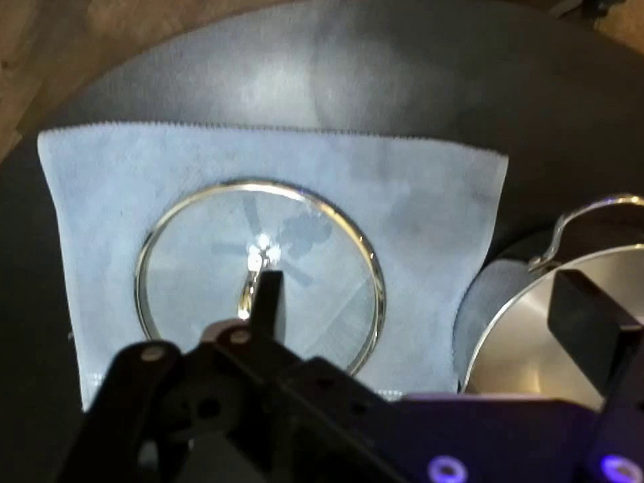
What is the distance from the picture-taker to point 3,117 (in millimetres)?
1284

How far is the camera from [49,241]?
0.509 metres

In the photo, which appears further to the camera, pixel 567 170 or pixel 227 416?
pixel 567 170

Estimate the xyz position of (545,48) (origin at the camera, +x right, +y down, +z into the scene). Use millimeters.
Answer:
(191, -165, 419)

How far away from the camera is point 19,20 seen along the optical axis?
3.969 ft

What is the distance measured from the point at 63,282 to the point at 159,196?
14.8 centimetres

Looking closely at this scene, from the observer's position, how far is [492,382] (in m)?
0.470

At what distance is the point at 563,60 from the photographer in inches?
16.54

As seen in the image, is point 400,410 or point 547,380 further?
point 547,380

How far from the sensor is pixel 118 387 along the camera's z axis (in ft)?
0.318

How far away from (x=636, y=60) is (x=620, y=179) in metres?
0.102

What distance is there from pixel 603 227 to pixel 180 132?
0.386m

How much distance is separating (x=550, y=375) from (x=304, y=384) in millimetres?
469

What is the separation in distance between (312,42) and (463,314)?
0.281 m

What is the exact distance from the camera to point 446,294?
0.479 m

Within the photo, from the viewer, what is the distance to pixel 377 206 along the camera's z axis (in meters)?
0.463

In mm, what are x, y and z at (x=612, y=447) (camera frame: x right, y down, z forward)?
(43, 30, 72)

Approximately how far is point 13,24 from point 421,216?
4.064 ft

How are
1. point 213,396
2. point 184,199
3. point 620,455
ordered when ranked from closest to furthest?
point 620,455 → point 213,396 → point 184,199

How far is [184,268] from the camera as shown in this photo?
0.499 m

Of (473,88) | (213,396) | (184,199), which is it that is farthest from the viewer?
(184,199)

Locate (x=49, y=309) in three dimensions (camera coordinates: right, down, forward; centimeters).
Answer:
(-29.1, 7.3, 53.1)

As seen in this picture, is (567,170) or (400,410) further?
(567,170)
